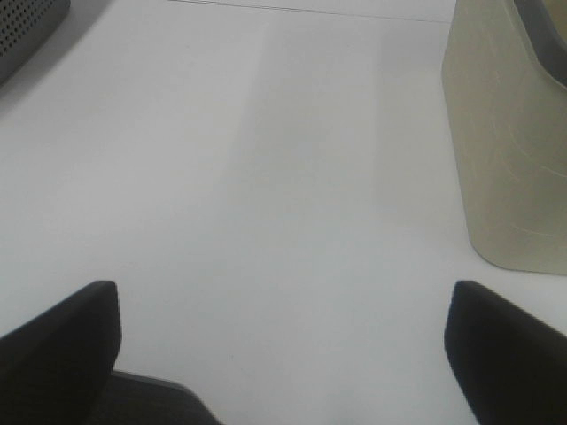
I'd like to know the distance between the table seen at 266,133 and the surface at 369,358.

27.8 centimeters.

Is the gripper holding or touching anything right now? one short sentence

The gripper isn't holding anything.

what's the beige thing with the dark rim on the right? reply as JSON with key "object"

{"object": "bin"}

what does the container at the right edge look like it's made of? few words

Looks like plastic

